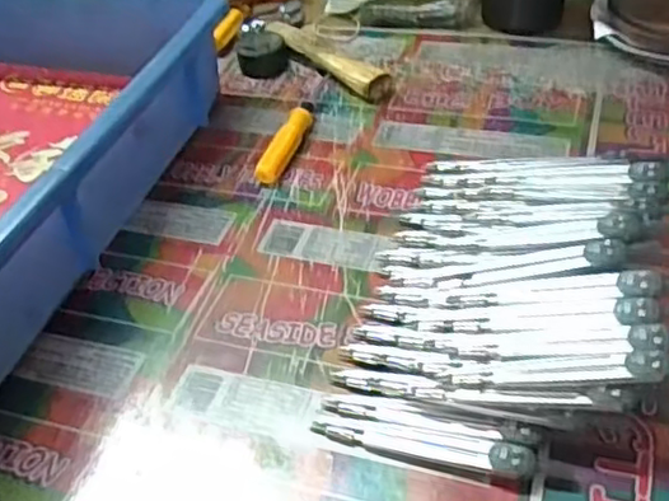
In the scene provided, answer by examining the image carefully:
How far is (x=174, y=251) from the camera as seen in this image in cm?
44.8

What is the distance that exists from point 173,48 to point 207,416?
0.229 meters

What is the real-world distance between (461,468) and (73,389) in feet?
0.631

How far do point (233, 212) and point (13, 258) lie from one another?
14.5cm

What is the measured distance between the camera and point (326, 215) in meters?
0.461

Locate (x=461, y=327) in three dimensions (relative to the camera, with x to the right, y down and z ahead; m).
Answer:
(0.059, 0.036, 0.361)

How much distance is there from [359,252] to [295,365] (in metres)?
0.086

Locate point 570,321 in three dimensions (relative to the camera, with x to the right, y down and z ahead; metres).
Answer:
(0.106, 0.032, 0.344)

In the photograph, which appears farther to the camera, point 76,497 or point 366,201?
point 366,201

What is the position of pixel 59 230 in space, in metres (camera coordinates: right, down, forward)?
(-0.139, -0.010, 0.390)

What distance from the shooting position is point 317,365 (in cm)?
37.7

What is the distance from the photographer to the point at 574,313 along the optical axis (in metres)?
0.347

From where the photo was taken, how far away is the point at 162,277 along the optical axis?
0.433 metres

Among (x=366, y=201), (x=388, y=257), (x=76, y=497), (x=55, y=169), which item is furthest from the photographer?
(x=366, y=201)

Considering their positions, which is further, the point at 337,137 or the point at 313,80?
the point at 313,80

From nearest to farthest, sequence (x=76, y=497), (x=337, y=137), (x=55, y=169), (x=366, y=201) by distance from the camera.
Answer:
1. (x=76, y=497)
2. (x=55, y=169)
3. (x=366, y=201)
4. (x=337, y=137)

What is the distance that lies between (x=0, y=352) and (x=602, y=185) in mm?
314

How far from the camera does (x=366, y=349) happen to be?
0.377 meters

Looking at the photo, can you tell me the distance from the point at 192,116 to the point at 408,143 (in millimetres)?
145

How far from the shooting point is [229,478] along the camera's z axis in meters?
0.333

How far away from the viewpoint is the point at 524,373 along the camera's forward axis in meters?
0.330

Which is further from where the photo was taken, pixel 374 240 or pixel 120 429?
pixel 374 240

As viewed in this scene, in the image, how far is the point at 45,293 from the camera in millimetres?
395
